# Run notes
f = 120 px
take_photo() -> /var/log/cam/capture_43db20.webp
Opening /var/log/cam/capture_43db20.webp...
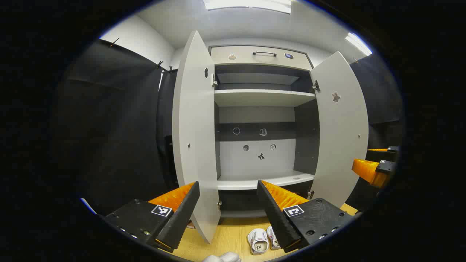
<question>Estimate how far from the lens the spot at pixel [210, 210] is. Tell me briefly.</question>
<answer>The spot at pixel [210, 210] sits about 0.286 meters away.</answer>
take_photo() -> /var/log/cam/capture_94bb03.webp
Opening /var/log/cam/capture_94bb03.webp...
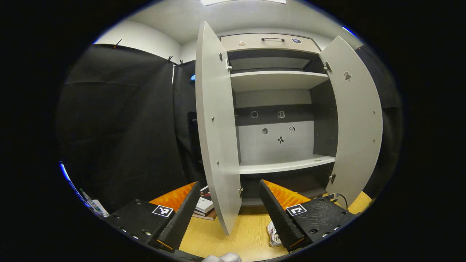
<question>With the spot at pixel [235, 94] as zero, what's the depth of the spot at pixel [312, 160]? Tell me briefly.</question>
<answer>Roughly -0.216 meters.</answer>
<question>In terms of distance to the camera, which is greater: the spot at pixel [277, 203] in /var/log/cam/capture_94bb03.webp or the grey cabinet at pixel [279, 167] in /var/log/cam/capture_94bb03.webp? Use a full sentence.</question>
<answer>The more distant is the grey cabinet at pixel [279, 167] in /var/log/cam/capture_94bb03.webp.</answer>
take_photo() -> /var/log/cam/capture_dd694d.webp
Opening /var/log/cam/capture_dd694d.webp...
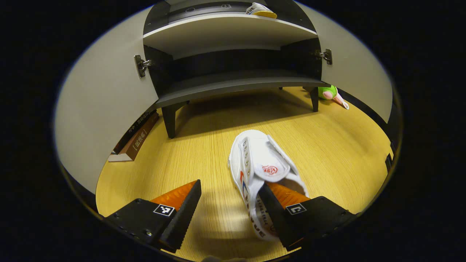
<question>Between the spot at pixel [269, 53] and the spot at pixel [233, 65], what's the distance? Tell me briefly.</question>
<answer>About 0.185 meters.</answer>
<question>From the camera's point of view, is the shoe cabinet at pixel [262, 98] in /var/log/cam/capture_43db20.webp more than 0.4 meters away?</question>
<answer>Yep.</answer>
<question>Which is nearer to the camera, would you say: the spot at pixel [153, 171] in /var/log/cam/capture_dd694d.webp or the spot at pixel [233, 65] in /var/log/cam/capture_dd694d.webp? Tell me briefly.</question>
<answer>The nearer one is the spot at pixel [153, 171] in /var/log/cam/capture_dd694d.webp.</answer>
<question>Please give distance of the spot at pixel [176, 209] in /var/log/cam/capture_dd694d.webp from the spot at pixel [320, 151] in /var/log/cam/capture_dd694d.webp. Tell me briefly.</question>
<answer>Straight line: 0.262 meters.</answer>
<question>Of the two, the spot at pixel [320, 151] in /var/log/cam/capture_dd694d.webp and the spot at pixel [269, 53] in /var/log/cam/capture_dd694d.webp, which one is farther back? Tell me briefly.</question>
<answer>That's the spot at pixel [269, 53] in /var/log/cam/capture_dd694d.webp.</answer>
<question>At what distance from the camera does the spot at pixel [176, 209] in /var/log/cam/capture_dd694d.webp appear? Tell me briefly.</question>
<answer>0.072 meters from the camera.</answer>
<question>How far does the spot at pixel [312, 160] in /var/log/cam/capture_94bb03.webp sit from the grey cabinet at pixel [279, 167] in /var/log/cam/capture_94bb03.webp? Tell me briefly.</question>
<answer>Roughly 0.188 meters in a straight line.</answer>
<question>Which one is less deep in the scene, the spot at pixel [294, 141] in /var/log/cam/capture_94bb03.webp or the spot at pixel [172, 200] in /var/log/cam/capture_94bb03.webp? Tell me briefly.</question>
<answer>The spot at pixel [172, 200] in /var/log/cam/capture_94bb03.webp is nearer.</answer>
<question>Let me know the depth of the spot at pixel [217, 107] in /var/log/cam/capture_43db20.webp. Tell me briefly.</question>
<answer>I'd say 0.591 meters.</answer>
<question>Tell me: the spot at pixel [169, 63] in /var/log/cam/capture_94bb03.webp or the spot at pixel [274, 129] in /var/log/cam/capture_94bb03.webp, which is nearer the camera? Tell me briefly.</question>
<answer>The nearer one is the spot at pixel [274, 129] in /var/log/cam/capture_94bb03.webp.</answer>
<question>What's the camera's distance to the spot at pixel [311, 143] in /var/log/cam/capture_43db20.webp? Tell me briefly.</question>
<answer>Around 0.489 meters.</answer>
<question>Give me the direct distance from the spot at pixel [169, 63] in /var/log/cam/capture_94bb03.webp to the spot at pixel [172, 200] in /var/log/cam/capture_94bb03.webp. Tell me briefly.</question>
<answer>Around 1.229 meters, point to point.</answer>
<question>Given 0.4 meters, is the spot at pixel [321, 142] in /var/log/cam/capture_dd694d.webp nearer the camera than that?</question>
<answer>Yep.</answer>
